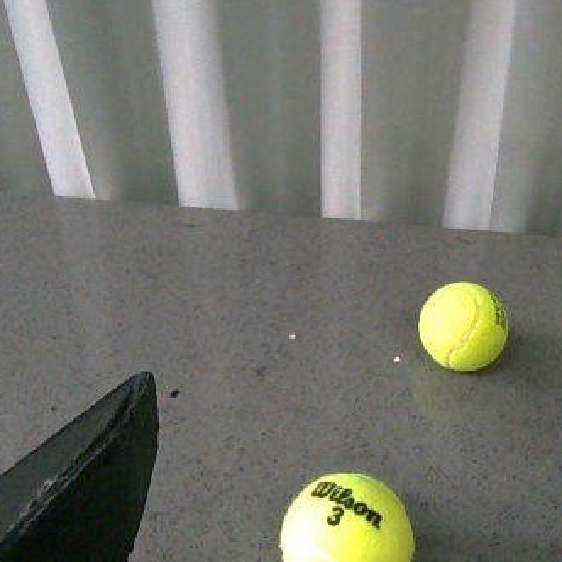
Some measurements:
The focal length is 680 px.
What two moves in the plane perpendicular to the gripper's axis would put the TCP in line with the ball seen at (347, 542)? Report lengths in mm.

left: 18 mm, then down: 211 mm

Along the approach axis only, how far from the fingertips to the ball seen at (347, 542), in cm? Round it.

14 cm

